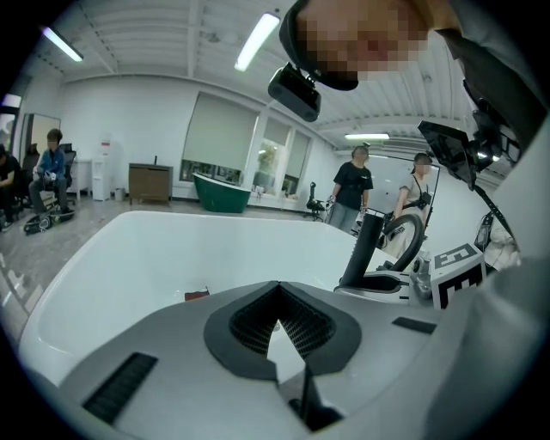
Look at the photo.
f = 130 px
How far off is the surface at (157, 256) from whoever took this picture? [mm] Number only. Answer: 497
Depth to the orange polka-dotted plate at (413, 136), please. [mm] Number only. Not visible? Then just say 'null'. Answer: null
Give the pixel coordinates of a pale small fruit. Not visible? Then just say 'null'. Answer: null
